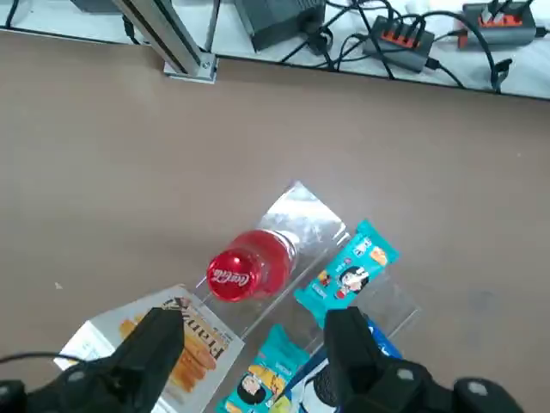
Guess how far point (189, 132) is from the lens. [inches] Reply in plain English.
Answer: I'd estimate 21.1 inches.
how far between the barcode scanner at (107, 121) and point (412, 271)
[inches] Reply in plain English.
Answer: This photo doesn't show any barcode scanner.
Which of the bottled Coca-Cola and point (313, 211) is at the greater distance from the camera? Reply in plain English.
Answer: Point (313, 211) is the farther one.
